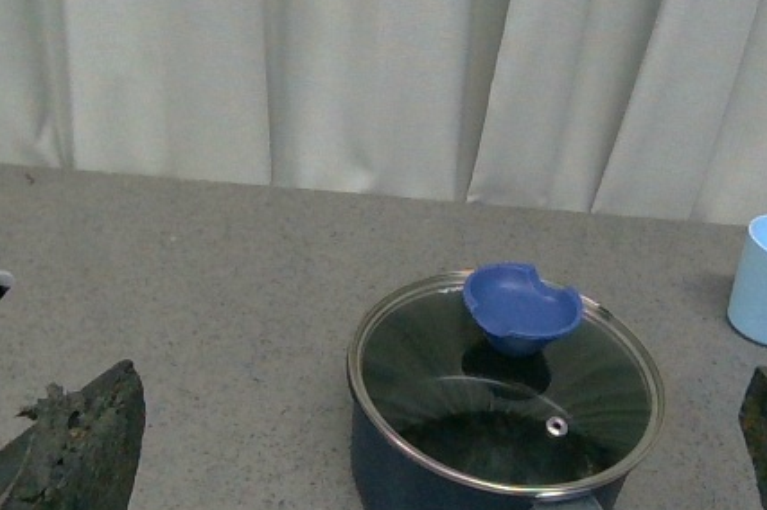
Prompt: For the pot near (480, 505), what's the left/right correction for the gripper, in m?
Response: It comes to 0.040 metres to the right.

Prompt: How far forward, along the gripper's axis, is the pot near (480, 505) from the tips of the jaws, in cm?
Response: The pot near (480, 505): 15.0 centimetres.

